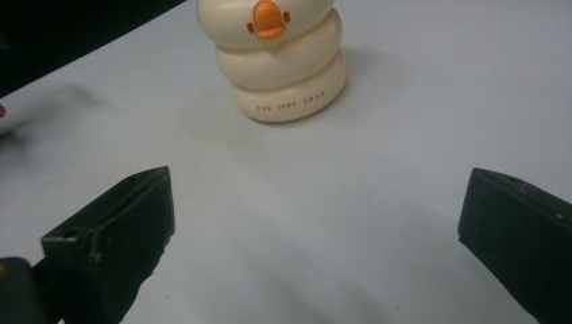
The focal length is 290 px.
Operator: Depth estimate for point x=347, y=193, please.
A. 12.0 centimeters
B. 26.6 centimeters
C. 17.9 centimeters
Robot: C
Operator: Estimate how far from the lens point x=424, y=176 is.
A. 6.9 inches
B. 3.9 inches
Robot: A
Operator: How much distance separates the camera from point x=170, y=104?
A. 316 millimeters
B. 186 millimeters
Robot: A
